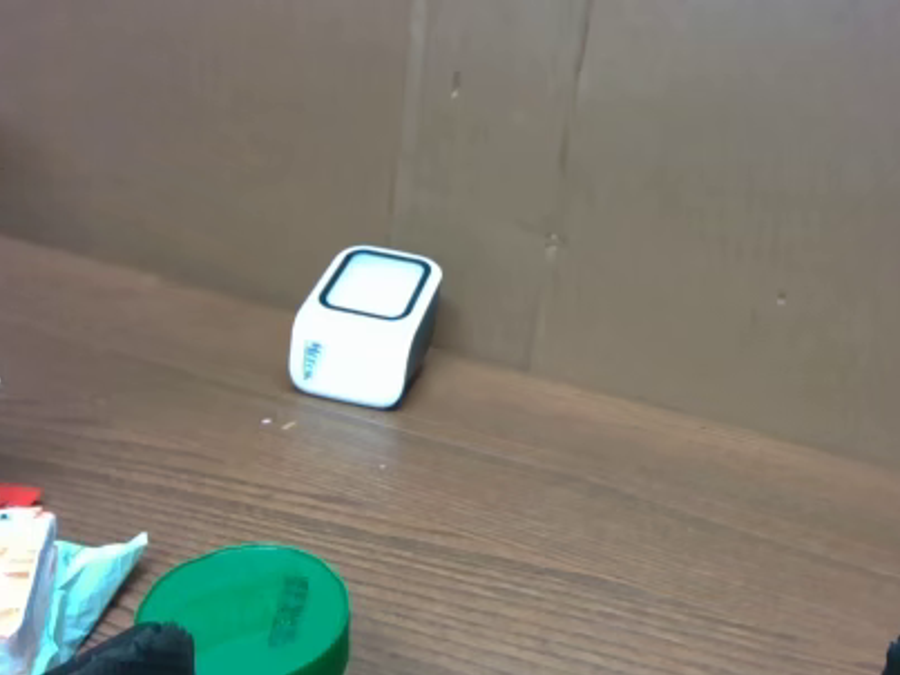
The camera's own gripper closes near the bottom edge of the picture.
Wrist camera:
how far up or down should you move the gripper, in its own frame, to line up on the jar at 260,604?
It's 89 mm down in the gripper's frame.
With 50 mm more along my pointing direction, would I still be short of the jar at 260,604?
yep
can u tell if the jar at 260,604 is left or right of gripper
I'm going with left.
